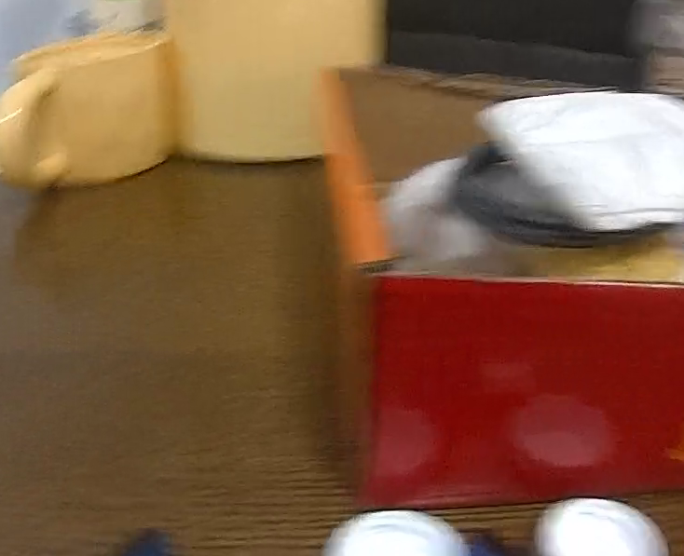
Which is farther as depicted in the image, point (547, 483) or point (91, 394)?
point (91, 394)

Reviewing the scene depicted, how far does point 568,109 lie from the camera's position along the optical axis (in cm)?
24.0

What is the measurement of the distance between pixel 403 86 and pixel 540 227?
161mm

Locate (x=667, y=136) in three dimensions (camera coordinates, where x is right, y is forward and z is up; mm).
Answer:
(109, 214, 50)

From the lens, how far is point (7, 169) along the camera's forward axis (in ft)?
1.100

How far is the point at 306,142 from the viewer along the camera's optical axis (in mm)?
412

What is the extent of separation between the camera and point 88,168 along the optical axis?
38.7 cm

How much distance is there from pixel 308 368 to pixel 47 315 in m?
0.111

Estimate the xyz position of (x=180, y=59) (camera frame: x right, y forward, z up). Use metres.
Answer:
(-0.096, 0.403, 0.135)

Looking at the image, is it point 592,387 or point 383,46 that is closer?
point 592,387

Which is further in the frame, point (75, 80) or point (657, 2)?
point (657, 2)

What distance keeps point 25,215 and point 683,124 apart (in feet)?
1.048

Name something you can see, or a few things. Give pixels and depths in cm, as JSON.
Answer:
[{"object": "red cardboard box", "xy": [651, 387], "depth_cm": 15.6}]

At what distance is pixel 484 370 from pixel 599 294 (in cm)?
3.1

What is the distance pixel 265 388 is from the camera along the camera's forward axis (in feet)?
0.726

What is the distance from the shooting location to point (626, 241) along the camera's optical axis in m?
0.201

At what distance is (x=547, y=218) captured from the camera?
205 mm

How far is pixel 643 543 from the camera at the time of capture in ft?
0.501
